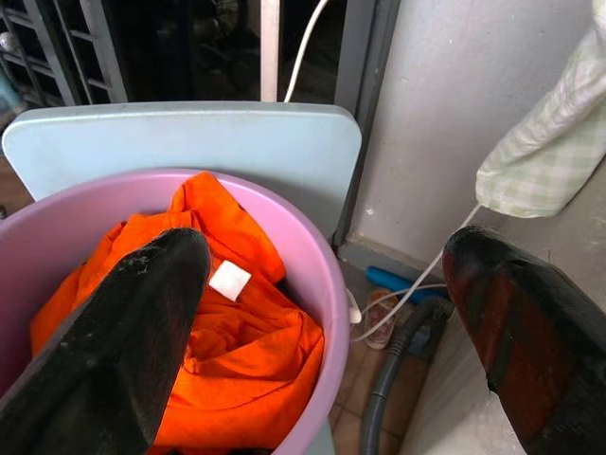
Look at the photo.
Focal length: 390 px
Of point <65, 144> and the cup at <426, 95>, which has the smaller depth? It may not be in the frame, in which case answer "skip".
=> skip
At what distance from the camera does point <67, 96> appear?
=> About 111.4 centimetres
Depth reading at point <460, 79>?
=> About 70.1 centimetres
